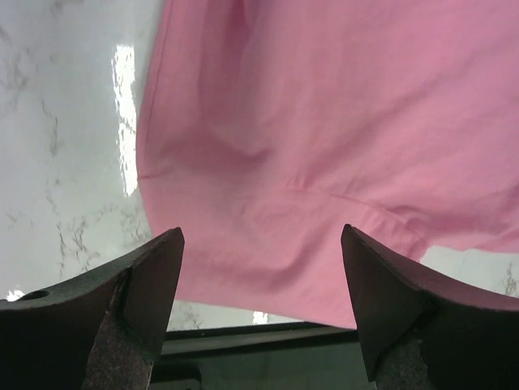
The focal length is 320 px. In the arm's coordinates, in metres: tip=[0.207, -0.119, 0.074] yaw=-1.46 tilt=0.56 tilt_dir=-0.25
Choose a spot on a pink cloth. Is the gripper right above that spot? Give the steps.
Pink cloth: pixel (298, 119)
Where the gripper would land: (240, 191)
Gap right in the picture ≈ 0.037 m
Gap up in the picture ≈ 0.045 m
Picture right, in the arm's axes = (cos(yaw), sin(yaw)) = (cos(-1.46), sin(-1.46)) = (0.111, -0.994)
Picture up, in the arm's axes = (-sin(yaw), cos(yaw)) = (0.994, 0.111)
Move = gap right · picture right + gap up · picture up = 0.037 · (0.111, -0.994) + 0.045 · (0.994, 0.111) = (0.049, -0.032) m
New position = tip + move = (0.207, -0.119) + (0.049, -0.032) = (0.256, -0.151) m
Distance to move = √(0.049² + (-0.032)²) = 0.059 m
Lined up (within 0.02 m)? 0.059 ≥ 0.02, so no
